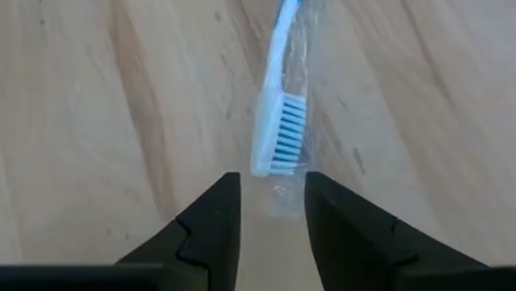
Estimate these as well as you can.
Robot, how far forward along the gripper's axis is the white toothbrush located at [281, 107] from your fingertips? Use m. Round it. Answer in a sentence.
Measured along the approach axis, the fingertips are short of the white toothbrush located at [281, 107] by 0.03 meters.
